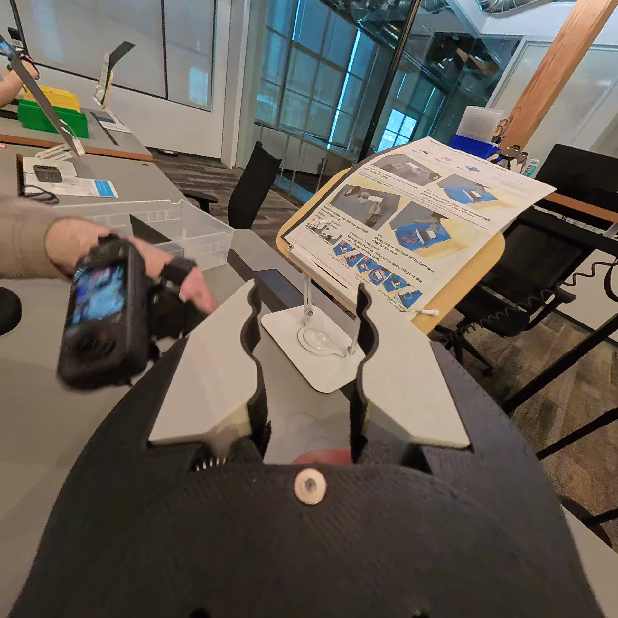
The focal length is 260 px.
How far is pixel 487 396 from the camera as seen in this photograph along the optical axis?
0.238 feet

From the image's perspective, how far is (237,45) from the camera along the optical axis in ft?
13.119

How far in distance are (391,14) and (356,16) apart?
666mm

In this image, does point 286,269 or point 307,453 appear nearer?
point 307,453

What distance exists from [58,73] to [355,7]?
172.66 inches

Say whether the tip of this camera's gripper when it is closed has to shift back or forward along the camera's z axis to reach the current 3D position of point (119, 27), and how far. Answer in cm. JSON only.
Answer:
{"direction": "forward", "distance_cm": 325.0}

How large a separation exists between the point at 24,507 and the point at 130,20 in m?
5.512

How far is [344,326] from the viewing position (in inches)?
24.70

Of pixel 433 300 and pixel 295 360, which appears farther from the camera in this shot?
pixel 295 360

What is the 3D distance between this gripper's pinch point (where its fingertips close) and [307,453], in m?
0.308

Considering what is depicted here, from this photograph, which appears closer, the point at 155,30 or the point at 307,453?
the point at 307,453

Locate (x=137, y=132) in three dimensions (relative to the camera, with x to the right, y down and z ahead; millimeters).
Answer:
(-2702, -2783, 4080)

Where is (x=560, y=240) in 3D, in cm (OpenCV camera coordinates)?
(154.0, -41.6, 158.5)

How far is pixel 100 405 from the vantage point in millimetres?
345

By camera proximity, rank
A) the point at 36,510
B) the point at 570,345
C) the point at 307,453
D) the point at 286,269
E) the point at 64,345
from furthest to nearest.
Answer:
the point at 570,345, the point at 286,269, the point at 307,453, the point at 36,510, the point at 64,345

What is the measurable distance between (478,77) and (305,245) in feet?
15.372

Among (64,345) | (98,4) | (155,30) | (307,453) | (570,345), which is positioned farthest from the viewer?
(155,30)

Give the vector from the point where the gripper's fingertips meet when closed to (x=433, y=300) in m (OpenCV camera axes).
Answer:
(0.175, 0.003, 0.214)

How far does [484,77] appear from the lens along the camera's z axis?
3339 millimetres

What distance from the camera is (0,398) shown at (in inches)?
12.63

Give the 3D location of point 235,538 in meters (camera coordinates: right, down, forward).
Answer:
(-0.012, 0.038, 0.043)

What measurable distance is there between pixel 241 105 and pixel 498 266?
4.902 m

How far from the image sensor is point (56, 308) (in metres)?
0.447

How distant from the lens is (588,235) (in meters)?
1.080

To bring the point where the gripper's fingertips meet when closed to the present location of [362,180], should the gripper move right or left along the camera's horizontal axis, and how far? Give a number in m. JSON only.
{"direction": "right", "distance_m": 0.103}

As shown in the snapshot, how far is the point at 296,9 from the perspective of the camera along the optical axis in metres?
4.186

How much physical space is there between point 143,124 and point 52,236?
5.303 m
